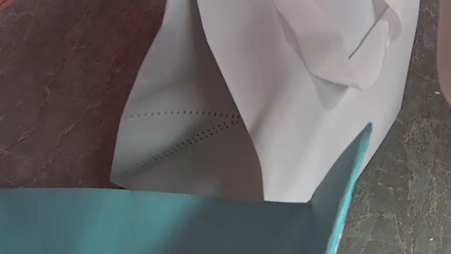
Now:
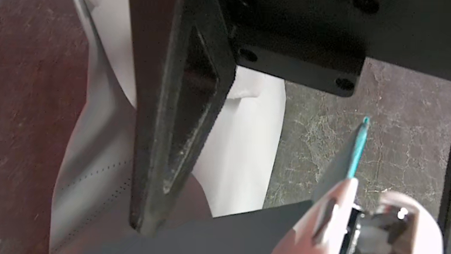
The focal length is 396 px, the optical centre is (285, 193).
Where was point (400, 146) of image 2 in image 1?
out of view
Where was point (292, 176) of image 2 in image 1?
[383, 178]
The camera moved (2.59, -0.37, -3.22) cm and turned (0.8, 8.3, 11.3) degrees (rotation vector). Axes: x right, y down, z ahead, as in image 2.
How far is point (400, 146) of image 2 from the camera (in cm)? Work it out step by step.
In image 1: out of view, so can't triangulate
Depth by eye: about 45.5 cm
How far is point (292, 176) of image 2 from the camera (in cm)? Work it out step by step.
In image 1: (383, 178)
Lens distortion: small
With the camera's turn undone = (383, 178) rotated by (-0.8, -8.3, -11.3) degrees = (320, 171)
Disparity in x = 320 - 292 = 28 px
Pixels from centre = 320 - 285 = 35 px
Depth = (focal length * move right - pixels from centre * move ahead) / disparity = (396 * 2.59 - 35 * (-3.22)) / 28 = (1025.64 - (-112.7)) / 28 = 1138.34 / 28 = 40.7 cm
